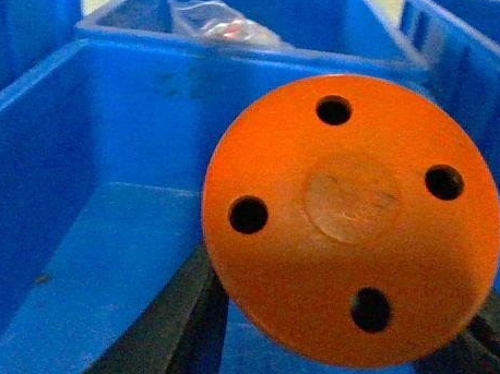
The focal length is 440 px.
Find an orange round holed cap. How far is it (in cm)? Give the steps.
Location: (352, 206)
Endpoints: (352, 75), (352, 366)
Span in the image = 366 - 75 = 291 px
Real span ≈ 4.5 cm
Distance from the camera = focal length · real span / span in the image = 440 · 4.5 / 291 = 6.8 cm
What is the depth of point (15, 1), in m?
0.614
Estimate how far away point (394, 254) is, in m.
0.065
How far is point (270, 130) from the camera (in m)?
0.069
